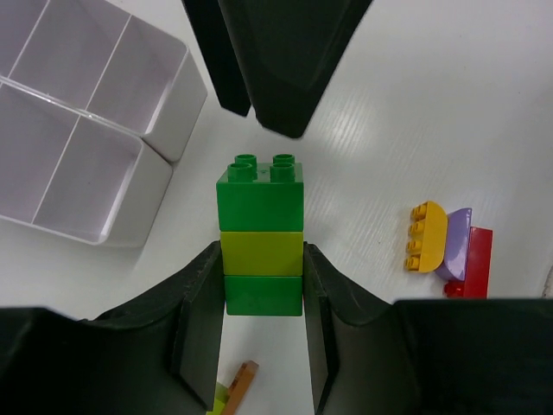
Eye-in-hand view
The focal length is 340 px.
Compute the depth of the surface at (234, 150) in camera coordinates. Roughly 34.8 cm.
Between the surface at (90, 276) and the surface at (293, 314), which is further from where the shot was taken? The surface at (90, 276).
How far is the surface at (513, 228) away from the surface at (90, 276)? Roughly 41.1 cm.
How far is the surface at (211, 182) from where the picture was taken? Roughly 34.3 cm.
Does the gap between the lens and the surface at (513, 228) exceed 20 cm? Return a boolean. True
depth from camera for the surface at (218, 323) Roughly 12.1 cm.
For this image, determine the depth of the surface at (537, 71). Roughly 34.3 cm.
